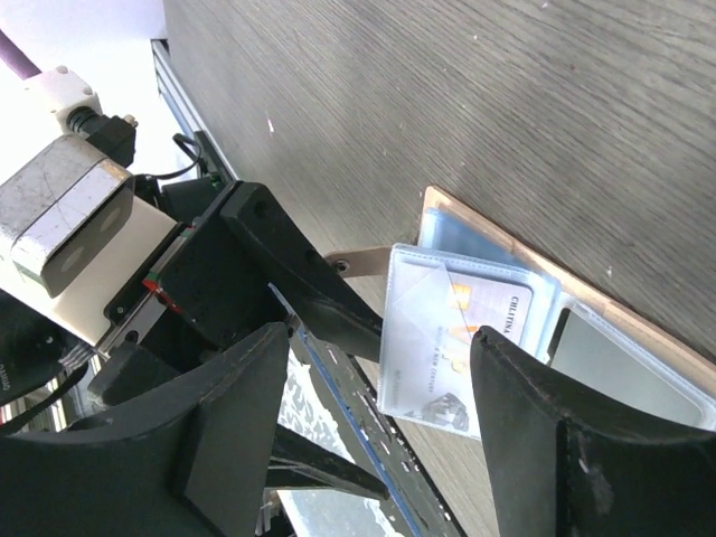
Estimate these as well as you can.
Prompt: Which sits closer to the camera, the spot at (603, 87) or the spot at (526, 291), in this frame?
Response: The spot at (603, 87)

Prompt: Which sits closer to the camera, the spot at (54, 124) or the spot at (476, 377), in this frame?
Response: The spot at (476, 377)

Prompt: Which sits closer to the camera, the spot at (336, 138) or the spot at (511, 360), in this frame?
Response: The spot at (511, 360)

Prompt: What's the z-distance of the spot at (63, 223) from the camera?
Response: Around 14.5 cm

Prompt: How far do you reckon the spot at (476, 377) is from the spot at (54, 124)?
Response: Around 16.0 cm

